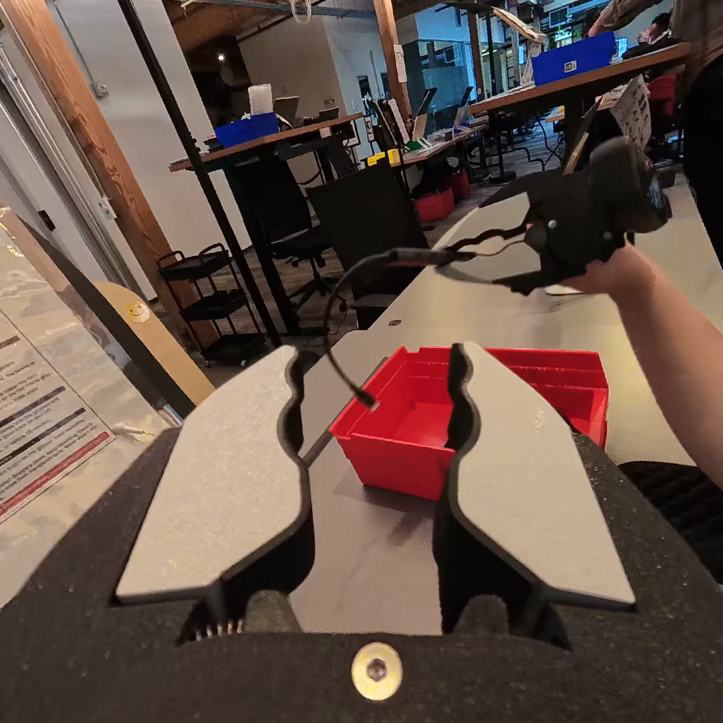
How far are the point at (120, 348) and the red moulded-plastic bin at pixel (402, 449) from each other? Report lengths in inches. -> 12.7 inches
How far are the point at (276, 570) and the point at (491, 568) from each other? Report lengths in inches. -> 1.4 inches
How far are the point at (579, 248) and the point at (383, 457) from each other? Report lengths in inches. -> 11.9 inches
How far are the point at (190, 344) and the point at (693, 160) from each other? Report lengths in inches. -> 125.7 inches
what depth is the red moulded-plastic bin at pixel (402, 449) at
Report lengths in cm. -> Roughly 46.9 centimetres.
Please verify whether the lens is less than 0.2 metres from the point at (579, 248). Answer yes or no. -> no
